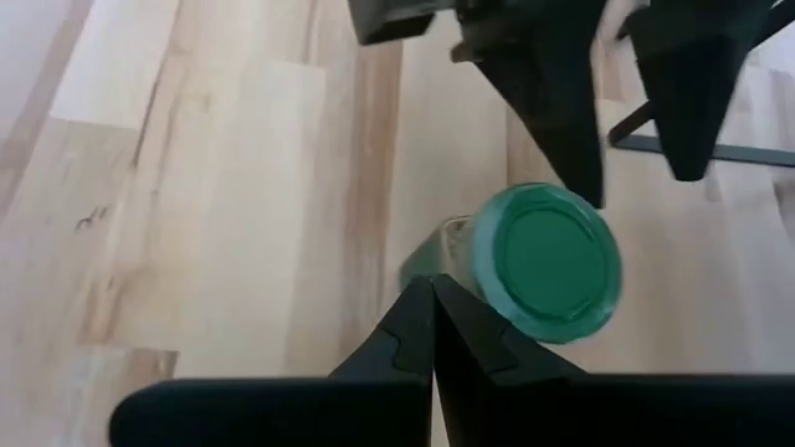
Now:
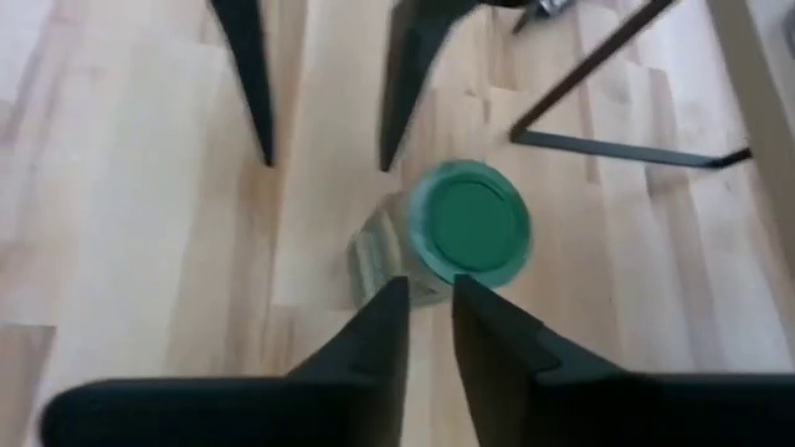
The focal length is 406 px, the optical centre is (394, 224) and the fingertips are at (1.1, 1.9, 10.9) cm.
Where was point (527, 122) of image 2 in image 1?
[629, 128]
